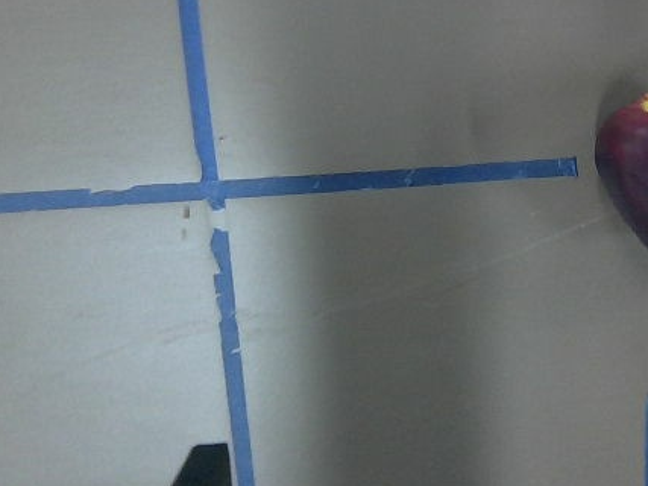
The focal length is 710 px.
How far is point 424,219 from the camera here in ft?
1.26

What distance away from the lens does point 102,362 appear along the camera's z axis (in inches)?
16.36

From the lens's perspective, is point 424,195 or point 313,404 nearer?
point 424,195

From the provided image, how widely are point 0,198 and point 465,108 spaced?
0.815 feet

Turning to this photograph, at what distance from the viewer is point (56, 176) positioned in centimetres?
38.5

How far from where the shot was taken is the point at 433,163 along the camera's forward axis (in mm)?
375

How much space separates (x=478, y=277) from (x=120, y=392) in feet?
0.70

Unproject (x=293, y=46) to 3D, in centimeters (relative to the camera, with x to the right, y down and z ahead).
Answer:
(-1.6, -10.0, 36.0)

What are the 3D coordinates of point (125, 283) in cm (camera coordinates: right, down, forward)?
(-10.8, 2.1, 40.1)

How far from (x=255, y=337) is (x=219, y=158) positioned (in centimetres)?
10.3

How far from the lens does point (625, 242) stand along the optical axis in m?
0.38

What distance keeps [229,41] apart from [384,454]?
251mm

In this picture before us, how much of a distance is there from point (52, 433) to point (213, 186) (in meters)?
0.17

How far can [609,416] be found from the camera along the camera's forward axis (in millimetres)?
415

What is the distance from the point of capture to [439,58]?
0.36m

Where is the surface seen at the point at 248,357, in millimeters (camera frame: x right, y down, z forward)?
(-42, 64, 412)

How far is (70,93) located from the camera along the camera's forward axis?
372mm

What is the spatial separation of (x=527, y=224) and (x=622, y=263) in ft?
0.20

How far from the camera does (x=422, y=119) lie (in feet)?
1.21

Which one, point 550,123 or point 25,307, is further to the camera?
point 25,307

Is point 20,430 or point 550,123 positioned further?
point 20,430
